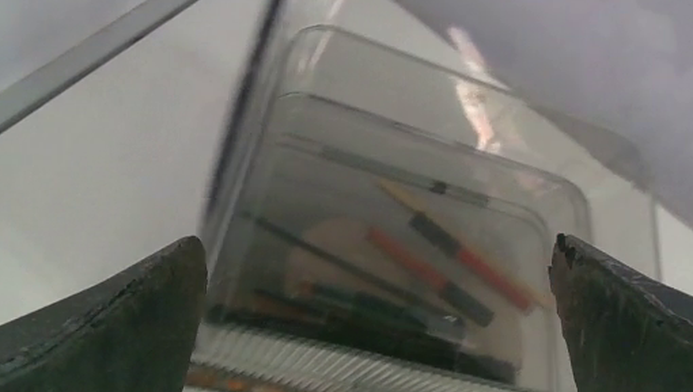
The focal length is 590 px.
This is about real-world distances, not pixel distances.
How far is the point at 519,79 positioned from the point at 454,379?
0.45 meters

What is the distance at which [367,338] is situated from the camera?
1.175 feet

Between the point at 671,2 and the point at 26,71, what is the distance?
0.54m

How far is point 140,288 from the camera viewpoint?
0.368 feet

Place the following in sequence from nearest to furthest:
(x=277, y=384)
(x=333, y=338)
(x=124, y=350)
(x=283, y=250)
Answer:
1. (x=124, y=350)
2. (x=277, y=384)
3. (x=333, y=338)
4. (x=283, y=250)

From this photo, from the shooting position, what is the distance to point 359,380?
0.30 meters

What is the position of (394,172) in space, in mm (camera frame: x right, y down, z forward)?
(37, -17, 433)

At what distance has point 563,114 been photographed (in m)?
0.61

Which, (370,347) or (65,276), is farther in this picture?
(65,276)

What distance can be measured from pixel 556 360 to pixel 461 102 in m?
0.27

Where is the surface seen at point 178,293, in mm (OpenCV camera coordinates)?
(-37, 21, 132)

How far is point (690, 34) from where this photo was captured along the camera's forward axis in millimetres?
516

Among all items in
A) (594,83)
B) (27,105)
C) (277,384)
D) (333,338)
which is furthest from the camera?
(594,83)

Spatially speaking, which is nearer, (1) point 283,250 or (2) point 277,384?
(2) point 277,384

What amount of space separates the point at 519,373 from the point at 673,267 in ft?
0.90

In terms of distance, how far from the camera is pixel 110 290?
108mm

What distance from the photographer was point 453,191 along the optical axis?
437 mm

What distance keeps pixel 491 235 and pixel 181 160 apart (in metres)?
0.24

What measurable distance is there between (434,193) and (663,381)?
1.135 feet

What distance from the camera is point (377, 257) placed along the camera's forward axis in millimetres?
393

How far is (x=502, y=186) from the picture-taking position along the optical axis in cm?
45.8

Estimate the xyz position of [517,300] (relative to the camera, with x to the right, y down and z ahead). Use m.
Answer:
(0.121, 0.073, 0.406)

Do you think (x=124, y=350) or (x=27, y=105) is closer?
(x=124, y=350)
